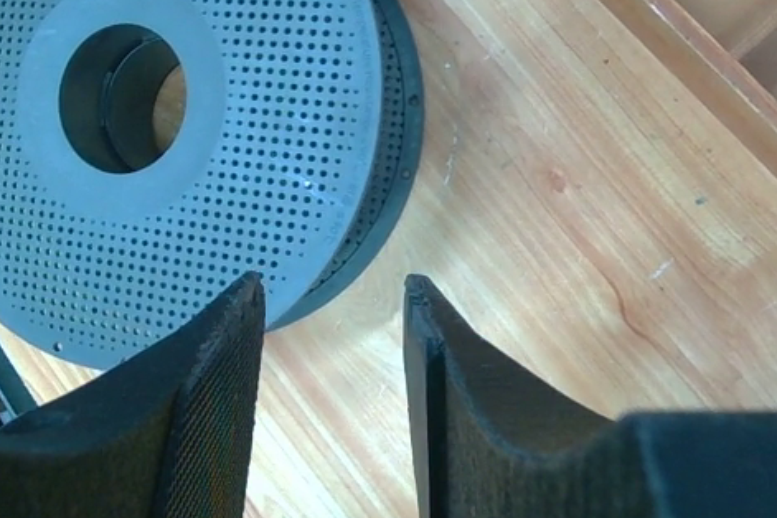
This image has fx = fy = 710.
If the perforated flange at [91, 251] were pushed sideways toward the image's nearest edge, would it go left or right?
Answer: Left.
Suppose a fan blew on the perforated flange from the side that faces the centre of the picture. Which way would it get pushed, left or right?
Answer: Left.
